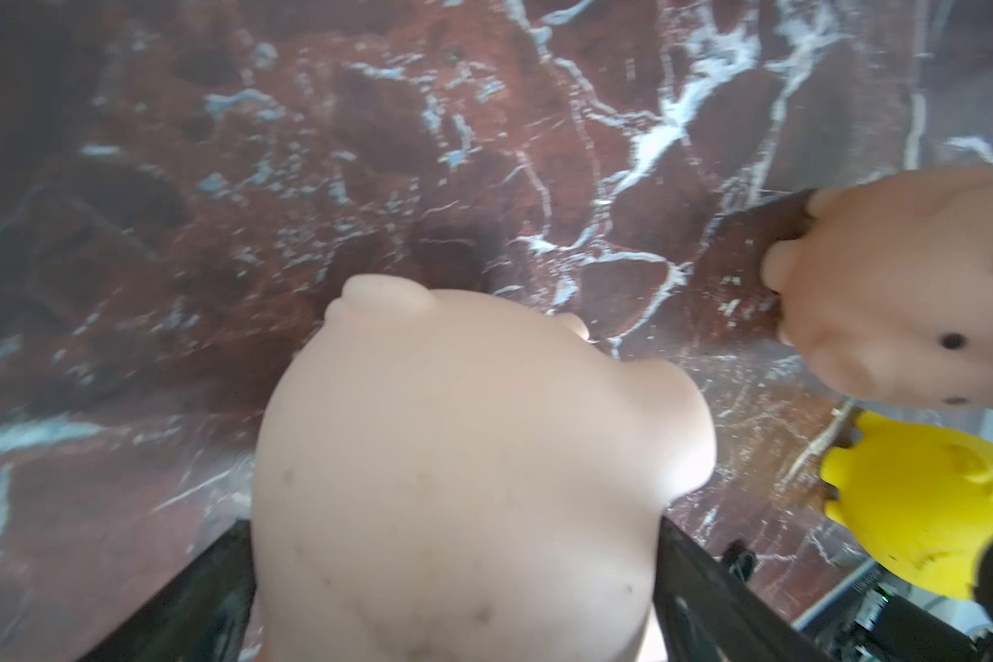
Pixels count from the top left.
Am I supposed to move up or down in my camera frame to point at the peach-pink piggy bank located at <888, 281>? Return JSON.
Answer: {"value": "up"}
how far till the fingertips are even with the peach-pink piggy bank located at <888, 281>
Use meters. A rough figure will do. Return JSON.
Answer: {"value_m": 0.10}
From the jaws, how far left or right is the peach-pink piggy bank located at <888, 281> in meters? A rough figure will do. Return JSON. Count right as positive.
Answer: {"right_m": 0.20}
